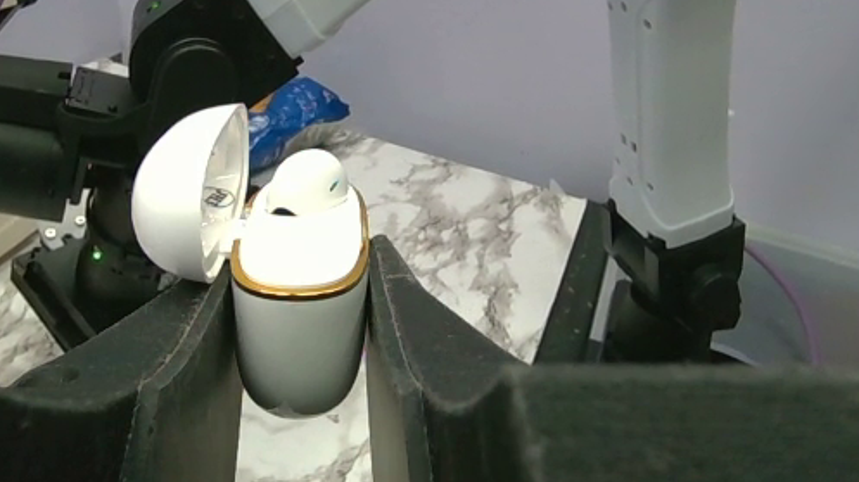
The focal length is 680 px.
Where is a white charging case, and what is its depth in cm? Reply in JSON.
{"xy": [299, 268], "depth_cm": 10.9}
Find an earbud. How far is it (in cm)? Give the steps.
Position in the image: (306, 183)
Edges: (266, 190), (346, 174)
Apparent size = sqrt((346 - 266)^2 + (190 - 174)^2) = 82 px
Real size: about 1.6 cm
Distance = focal length * real size / apparent size = 680 * 1.6 / 82 = 13.3 cm
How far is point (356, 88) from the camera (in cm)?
88.2
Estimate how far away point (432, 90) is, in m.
0.835
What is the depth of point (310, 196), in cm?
13.0
